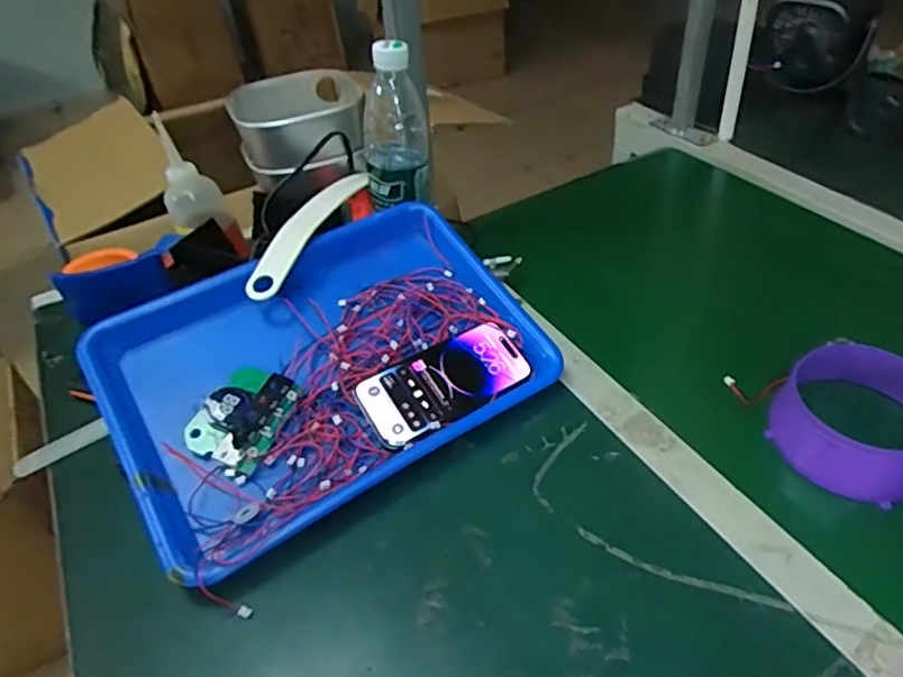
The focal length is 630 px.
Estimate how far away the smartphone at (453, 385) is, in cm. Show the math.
Opposite edges: (369, 422), (517, 346)
Physical span across the view ≈ 14.2 cm
Apparent span = √((517 - 369)² + (422 - 346)²) = 166 px
Distance = focal length · physical span / apparent span = 630 · 14.2 / 166 = 53.9 cm
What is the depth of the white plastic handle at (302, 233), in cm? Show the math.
Opposite edges: (357, 173), (250, 299)
Physical span across the view ≈ 16.3 cm
Apparent span = √((357 - 250)² + (299 - 173)²) = 165 px
Distance = focal length · physical span / apparent span = 630 · 16.3 / 165 = 62.2 cm
